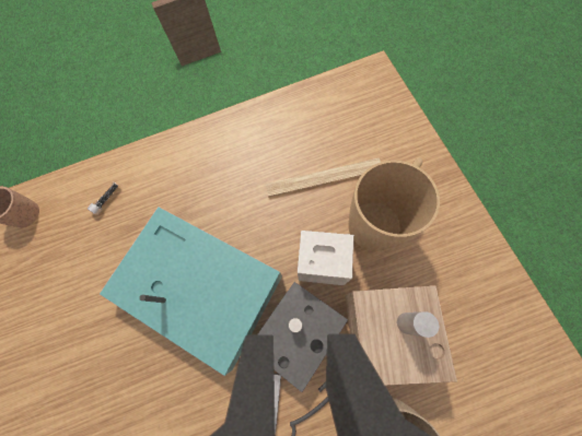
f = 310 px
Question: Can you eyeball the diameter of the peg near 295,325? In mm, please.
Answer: 15 mm

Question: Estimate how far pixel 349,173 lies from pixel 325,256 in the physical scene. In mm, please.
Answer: 168 mm

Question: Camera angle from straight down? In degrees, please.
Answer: 18 degrees

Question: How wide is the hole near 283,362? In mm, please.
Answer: 14 mm

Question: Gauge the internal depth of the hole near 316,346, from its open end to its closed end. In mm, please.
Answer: 19 mm

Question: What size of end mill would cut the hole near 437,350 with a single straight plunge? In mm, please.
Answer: 16 mm

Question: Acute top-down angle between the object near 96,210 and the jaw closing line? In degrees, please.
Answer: 55 degrees

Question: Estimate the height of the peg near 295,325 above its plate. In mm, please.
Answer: 26 mm

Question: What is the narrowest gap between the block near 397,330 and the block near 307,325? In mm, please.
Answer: 5 mm

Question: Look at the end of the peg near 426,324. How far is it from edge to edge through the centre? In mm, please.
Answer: 23 mm

